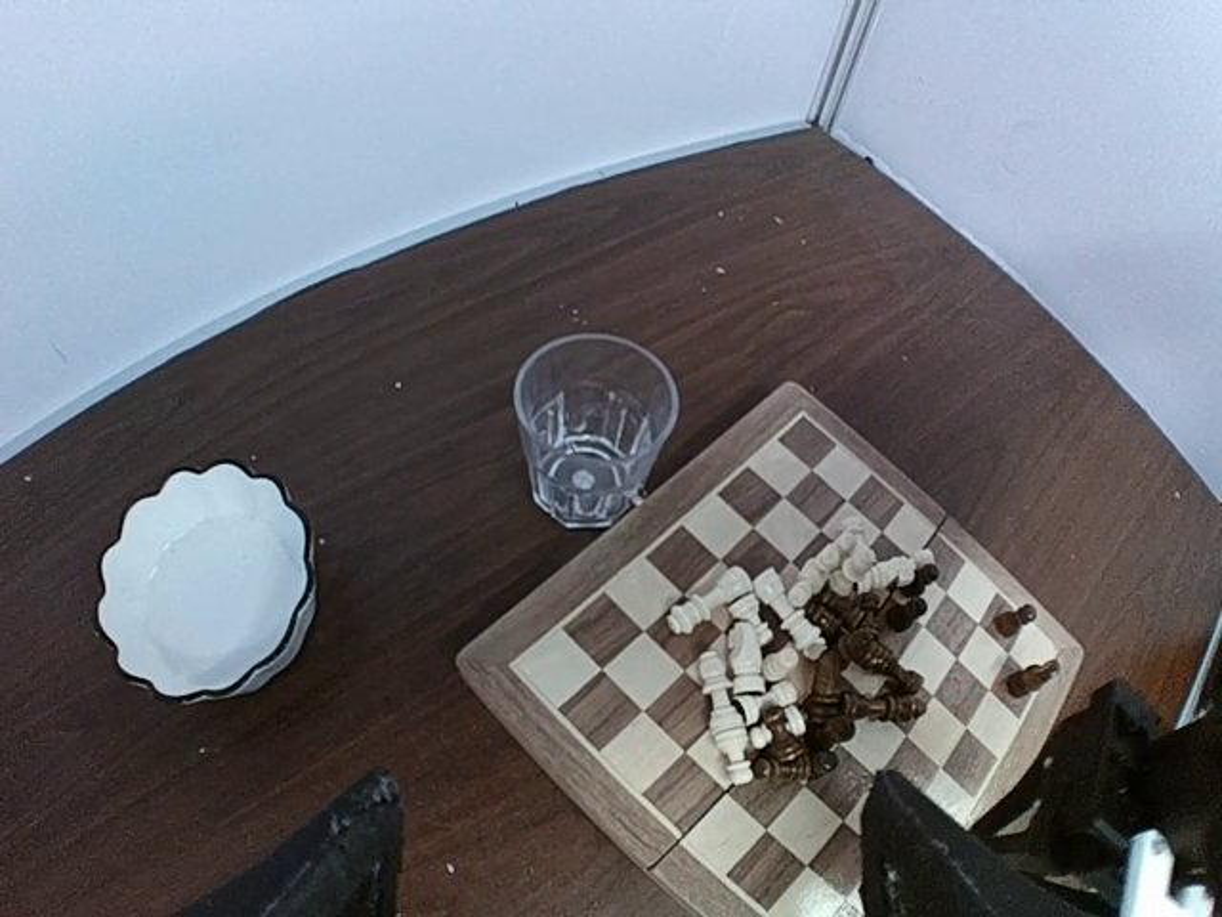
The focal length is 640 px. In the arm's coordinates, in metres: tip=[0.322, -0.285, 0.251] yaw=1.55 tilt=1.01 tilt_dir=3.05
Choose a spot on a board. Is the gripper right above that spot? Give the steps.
Board: pixel (583, 669)
Going straight down, the gripper lands at: (576, 839)
Gap right in the picture ≈ -0.001 m
Gap up in the picture ≈ 0.085 m
Picture right, in the arm's axes = (cos(yaw), sin(yaw)) = (cos(1.55), sin(1.55)) = (0.021, 1.000)
Picture up, in the arm's axes = (-sin(yaw), cos(yaw)) = (-1.000, 0.021)
Move = gap right · picture right + gap up · picture up = -0.001 · (0.021, 1.000) + 0.085 · (-1.000, 0.021) = (-0.085, 0.001) m
Goal = tip + move = (0.322, -0.285) + (-0.085, 0.001) = (0.237, -0.284) m
Length of the move = √((-0.085)² + 0.001²) = 0.085 m
Lined up (within 0.02 m)? 0.085 ≥ 0.02, so no
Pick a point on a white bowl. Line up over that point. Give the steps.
White bowl: pixel (205, 610)
Going straight down, the gripper lands at: (576, 839)
Gap right in the picture ≈ -0.223 m
Gap up in the picture ≈ 0.098 m
Picture right, in the arm's axes = (cos(yaw), sin(yaw)) = (cos(1.55), sin(1.55)) = (0.021, 1.000)
Picture up, in the arm's axes = (-sin(yaw), cos(yaw)) = (-1.000, 0.021)
Move = gap right · picture right + gap up · picture up = -0.223 · (0.021, 1.000) + 0.098 · (-1.000, 0.021) = (-0.103, -0.221) m
Goal = tip + move = (0.322, -0.285) + (-0.103, -0.221) = (0.219, -0.506) m
Length of the move = √((-0.103)² + (-0.221)²) = 0.244 m
Lined up already (within 0.02 m)? 0.244 ≥ 0.02, so no
